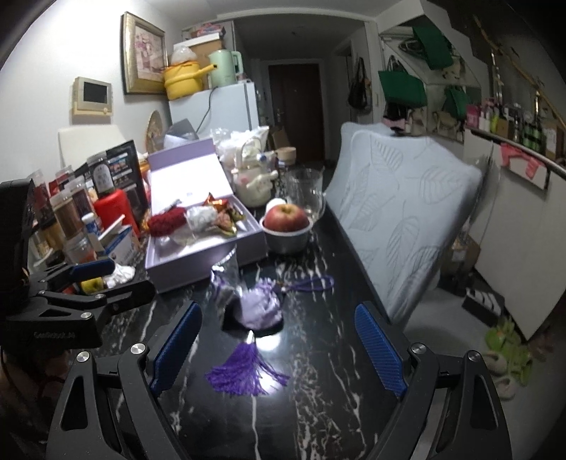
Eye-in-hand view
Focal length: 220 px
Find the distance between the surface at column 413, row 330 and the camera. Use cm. 95.3
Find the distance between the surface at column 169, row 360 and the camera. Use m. 0.075
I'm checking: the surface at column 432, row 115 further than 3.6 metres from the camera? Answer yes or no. No.
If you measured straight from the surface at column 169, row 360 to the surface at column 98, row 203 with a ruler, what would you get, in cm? 54.4
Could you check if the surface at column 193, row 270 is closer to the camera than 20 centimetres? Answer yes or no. No.
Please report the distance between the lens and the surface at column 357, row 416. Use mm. 163
